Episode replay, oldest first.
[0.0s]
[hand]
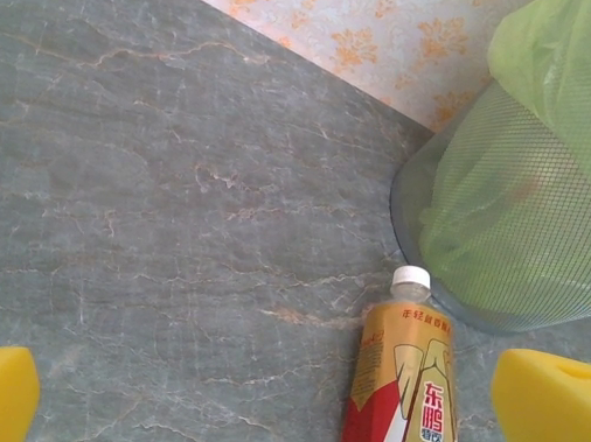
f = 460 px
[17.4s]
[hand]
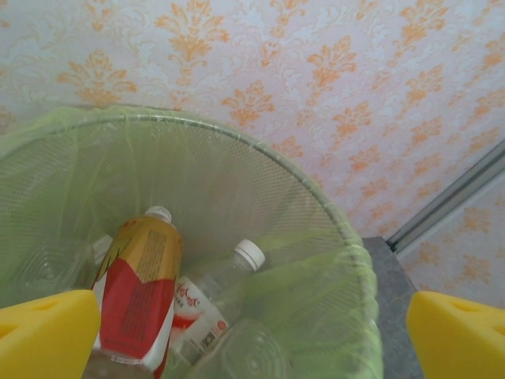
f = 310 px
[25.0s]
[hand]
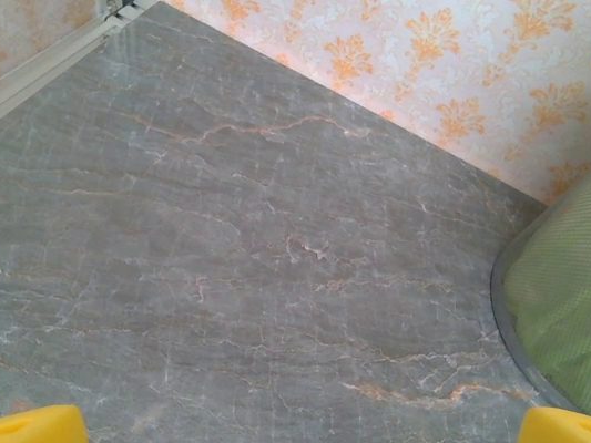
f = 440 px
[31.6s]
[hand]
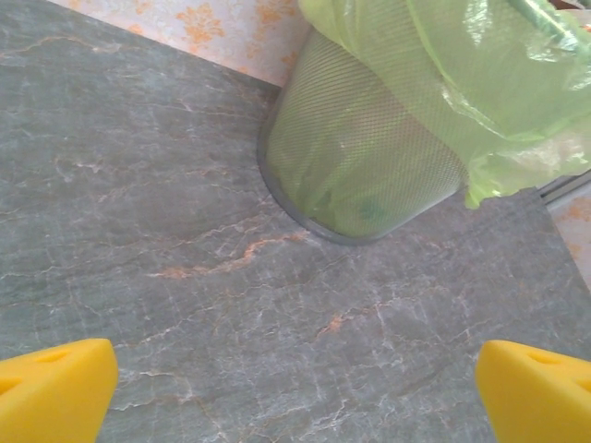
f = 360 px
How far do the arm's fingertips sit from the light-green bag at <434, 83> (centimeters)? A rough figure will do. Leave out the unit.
22
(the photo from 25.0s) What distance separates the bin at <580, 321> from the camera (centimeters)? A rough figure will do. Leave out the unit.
33
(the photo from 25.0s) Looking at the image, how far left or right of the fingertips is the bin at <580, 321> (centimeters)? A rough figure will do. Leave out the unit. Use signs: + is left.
-21
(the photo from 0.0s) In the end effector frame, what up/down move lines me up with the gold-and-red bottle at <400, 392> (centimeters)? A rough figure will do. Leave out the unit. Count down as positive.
+17
